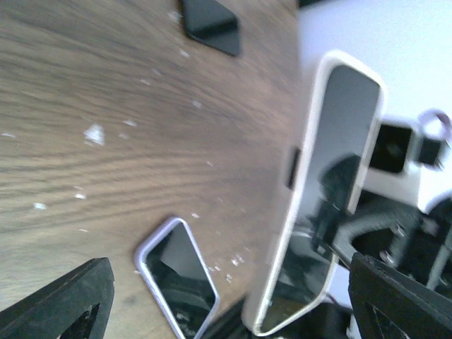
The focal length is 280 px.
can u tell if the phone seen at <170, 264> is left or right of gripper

left

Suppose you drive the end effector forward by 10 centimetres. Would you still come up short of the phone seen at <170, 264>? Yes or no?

yes

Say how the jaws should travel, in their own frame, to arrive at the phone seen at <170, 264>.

6.7 centimetres to the left, 15.6 centimetres down and 16.9 centimetres forward

